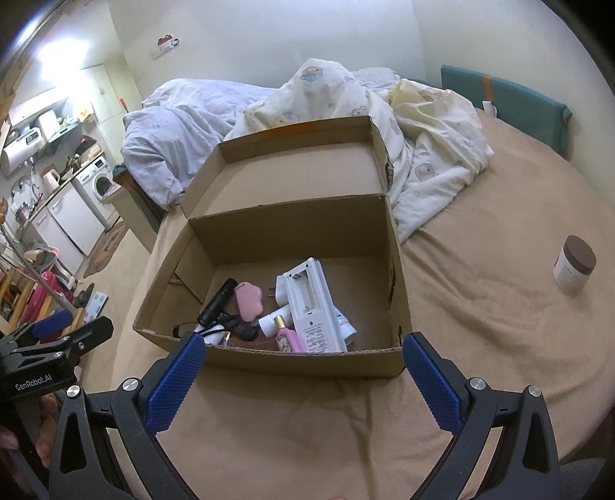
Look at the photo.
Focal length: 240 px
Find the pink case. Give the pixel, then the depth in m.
(250, 300), 0.309 m

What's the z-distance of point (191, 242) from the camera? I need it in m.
Roughly 0.329 m.

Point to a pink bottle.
(286, 335)

